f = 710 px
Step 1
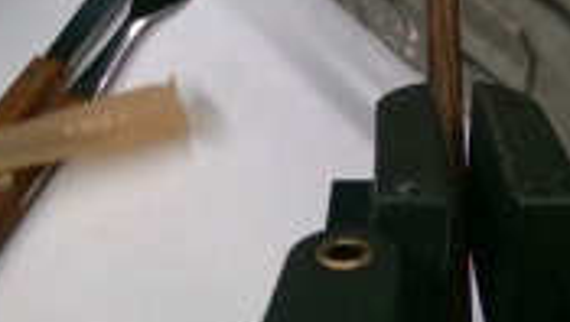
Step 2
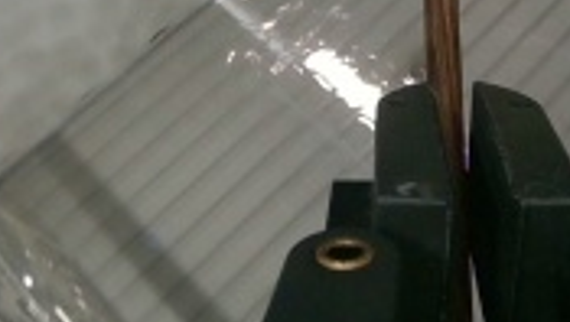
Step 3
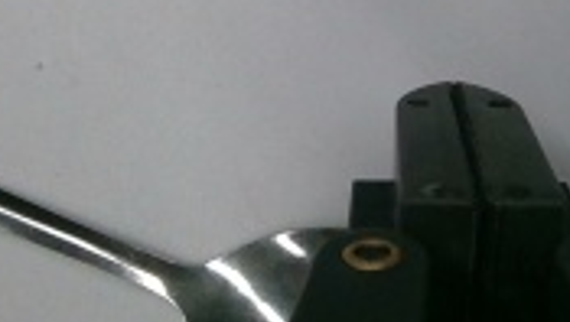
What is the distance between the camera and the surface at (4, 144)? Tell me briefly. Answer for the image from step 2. It's about 22.9 cm away.
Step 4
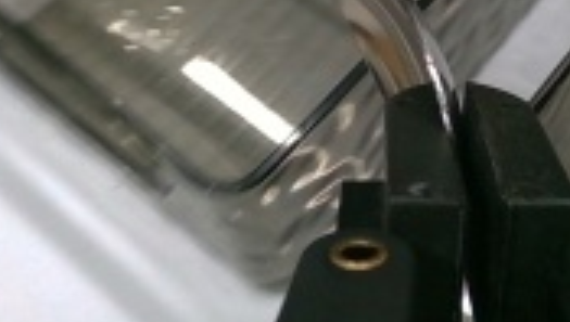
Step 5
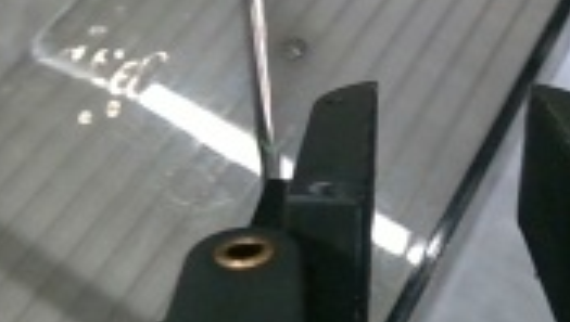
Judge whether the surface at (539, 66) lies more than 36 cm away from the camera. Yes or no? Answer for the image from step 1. No
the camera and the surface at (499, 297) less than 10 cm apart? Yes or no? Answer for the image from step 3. Yes
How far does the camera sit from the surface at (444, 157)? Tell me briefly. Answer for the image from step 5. Approximately 20.7 cm.
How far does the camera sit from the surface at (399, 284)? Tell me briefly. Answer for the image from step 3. Approximately 6.6 cm.
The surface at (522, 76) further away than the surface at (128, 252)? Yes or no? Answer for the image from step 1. No
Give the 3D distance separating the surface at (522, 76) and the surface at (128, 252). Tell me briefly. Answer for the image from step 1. Best guess: 12.9 cm.
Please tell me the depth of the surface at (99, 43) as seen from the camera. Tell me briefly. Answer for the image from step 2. 22.6 cm, roughly.
